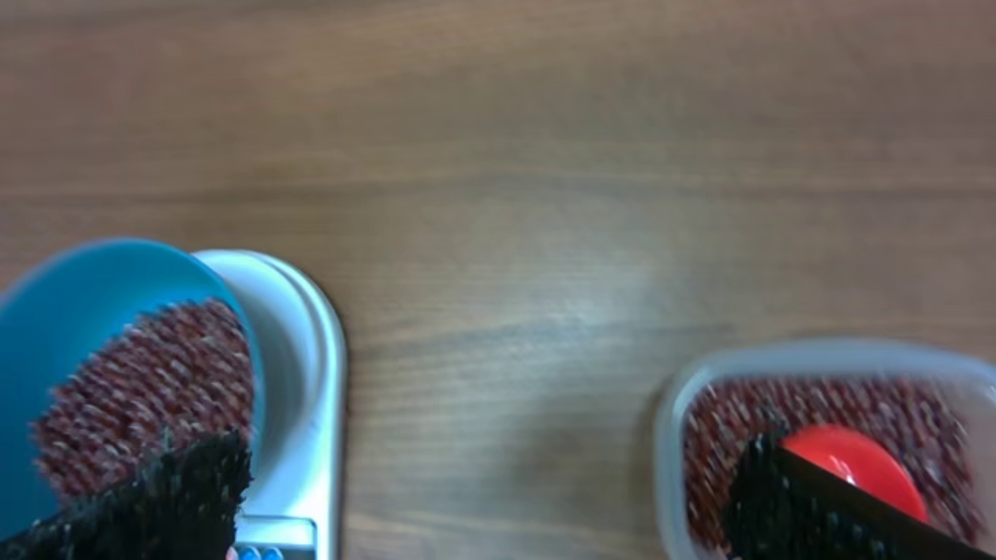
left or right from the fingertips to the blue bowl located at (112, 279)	left
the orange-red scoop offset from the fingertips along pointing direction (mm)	116
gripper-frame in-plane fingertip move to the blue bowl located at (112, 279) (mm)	left by 209 and down by 42
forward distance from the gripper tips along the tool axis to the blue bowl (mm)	174
